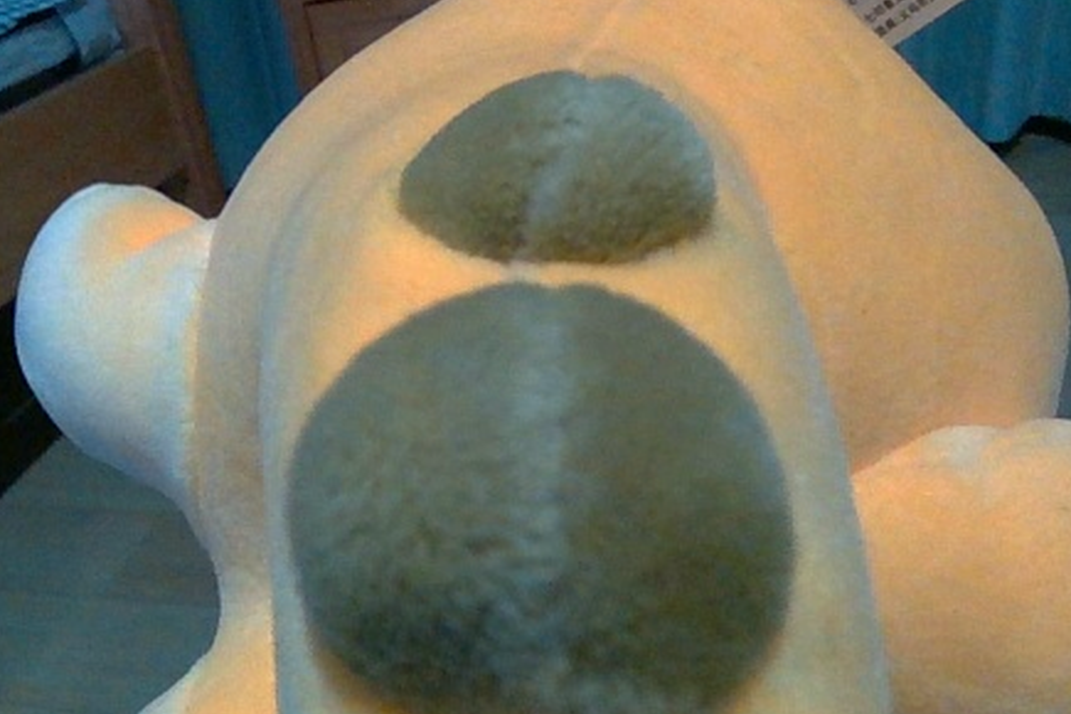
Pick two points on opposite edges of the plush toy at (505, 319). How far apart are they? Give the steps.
Actual size ≈ 15.3 cm
Edges: (20, 321), (1067, 317)
Size in the image = √((1067 - 20)² + (321 - 317)²) = 1047 px
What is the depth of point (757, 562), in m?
0.065
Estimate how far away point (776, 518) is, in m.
0.068
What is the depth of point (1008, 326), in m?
0.124
